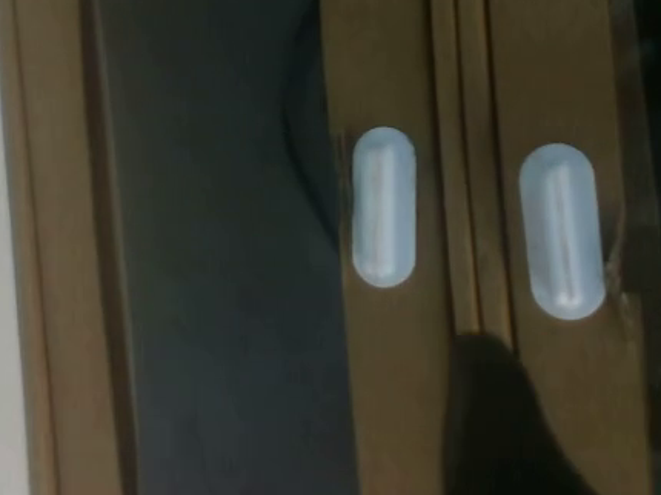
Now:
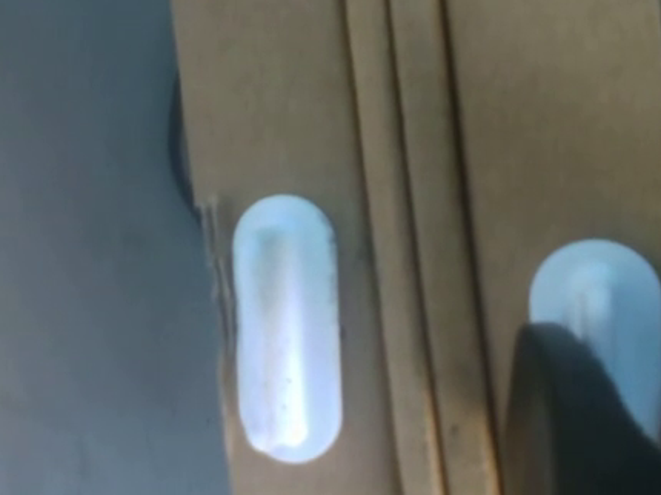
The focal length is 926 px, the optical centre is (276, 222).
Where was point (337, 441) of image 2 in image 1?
[411, 275]
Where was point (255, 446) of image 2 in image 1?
[362, 277]
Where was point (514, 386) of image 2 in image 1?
on the gripper
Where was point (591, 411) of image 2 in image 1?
on the gripper
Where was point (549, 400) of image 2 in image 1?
on the gripper
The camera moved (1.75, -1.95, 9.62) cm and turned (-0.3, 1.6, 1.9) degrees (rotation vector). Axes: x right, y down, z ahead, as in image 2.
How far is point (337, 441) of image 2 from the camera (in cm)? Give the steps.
In image 1: (411, 275)
Lens distortion: small
Without the rotation = (411, 275) rotated by (0.3, -1.6, -1.9) degrees = (386, 266)
Shift in y = 266 - 441 = -175 px
Pixels from centre = 266 - 222 = 44 px
Depth = (focal length · move down - pixels from centre · move ahead) / shift = (926 · (-1.95) - 44 · 9.62) / (-175) = (-1805.7 - 423.28) / (-175) = -2228.98 / (-175) = 12.7 cm
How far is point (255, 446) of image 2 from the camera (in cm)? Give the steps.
In image 1: (362, 277)
Lens distortion: small
Without the rotation = (362, 277) rotated by (0.3, -1.6, -1.9) degrees = (338, 270)
Shift in y = 270 - 446 = -176 px
Pixels from centre = 270 - 222 = 48 px
Depth = (focal length · move down - pixels from centre · move ahead) / shift = (926 · (-1.95) - 48 · 9.62) / (-176) = (-1805.7 - 461.76) / (-176) = -2267.46 / (-176) = 12.9 cm
